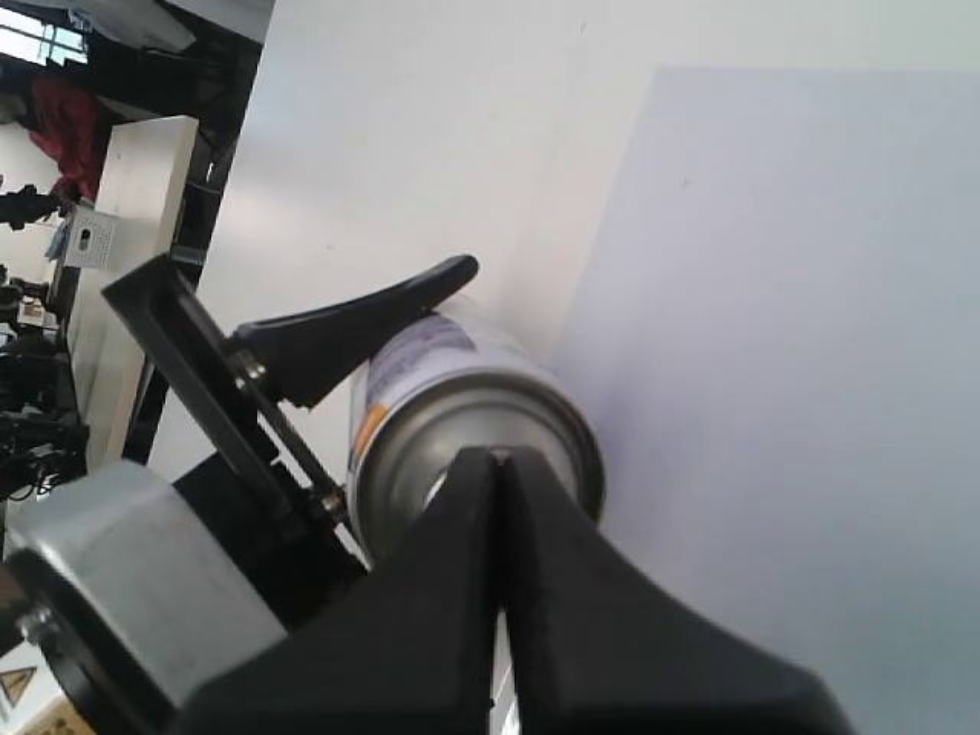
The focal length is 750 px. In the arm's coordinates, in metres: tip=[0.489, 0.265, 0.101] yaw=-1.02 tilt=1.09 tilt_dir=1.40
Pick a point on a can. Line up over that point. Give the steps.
Can: at (450, 386)
Where the gripper would land: (886, 554)
Gap right in the picture ≈ -0.015 m
Gap up in the picture ≈ 0.029 m
Picture right, in the arm's axes = (cos(yaw), sin(yaw)) = (cos(-1.02), sin(-1.02)) = (0.523, -0.852)
Picture up, in the arm's axes = (-sin(yaw), cos(yaw)) = (0.852, 0.523)
Move = gap right × picture right + gap up × picture up = -0.015 × (0.523, -0.852) + 0.029 × (0.852, 0.523) = (0.017, 0.028) m
Target = tip + move = (0.489, 0.265) + (0.017, 0.028) = (0.506, 0.293) m
Length of the move = √(0.017² + 0.028²) = 0.033 m
Lined up before the move (within 0.02 m)? 0.033 ≥ 0.02, so no
